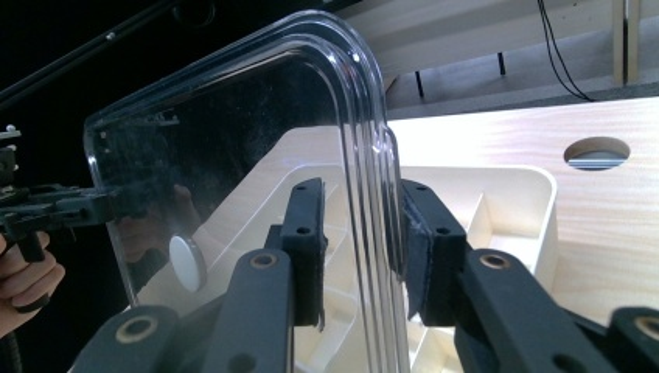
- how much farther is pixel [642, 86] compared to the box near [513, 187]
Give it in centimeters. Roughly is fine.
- Approximately 89 cm.
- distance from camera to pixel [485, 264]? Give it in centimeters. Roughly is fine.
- Approximately 7 cm.
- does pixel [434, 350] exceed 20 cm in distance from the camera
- Yes.
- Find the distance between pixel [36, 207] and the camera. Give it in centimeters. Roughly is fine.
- Approximately 27 cm.
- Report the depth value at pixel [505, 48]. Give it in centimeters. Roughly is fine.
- Approximately 137 cm.
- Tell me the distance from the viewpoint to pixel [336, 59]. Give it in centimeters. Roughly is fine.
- Approximately 9 cm.
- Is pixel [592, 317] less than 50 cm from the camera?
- Yes.
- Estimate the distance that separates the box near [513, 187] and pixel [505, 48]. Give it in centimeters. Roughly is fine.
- Approximately 136 cm.
